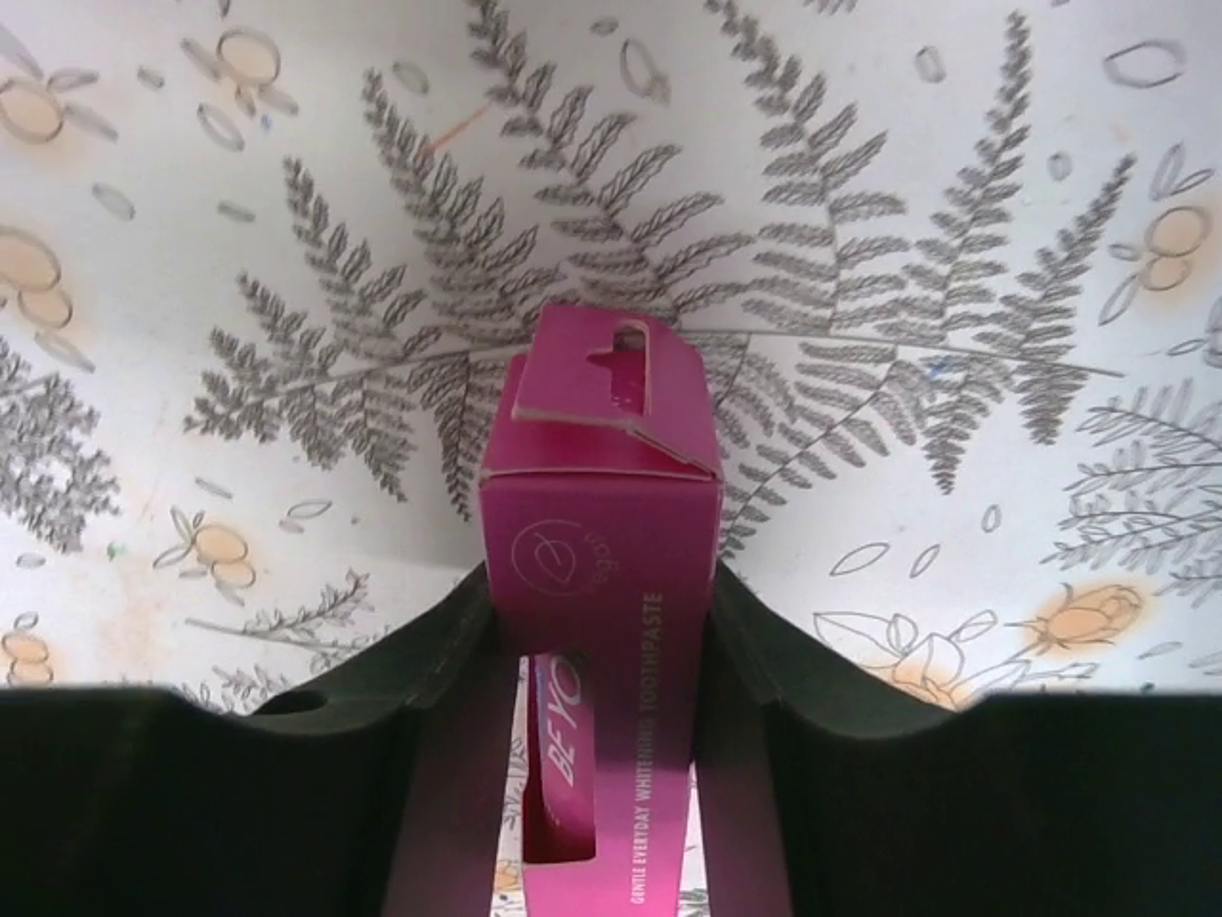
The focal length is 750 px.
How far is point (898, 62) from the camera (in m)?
0.102
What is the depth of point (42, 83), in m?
0.104
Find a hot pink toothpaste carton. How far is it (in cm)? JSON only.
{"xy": [600, 476], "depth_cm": 9.3}
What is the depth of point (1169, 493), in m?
0.142
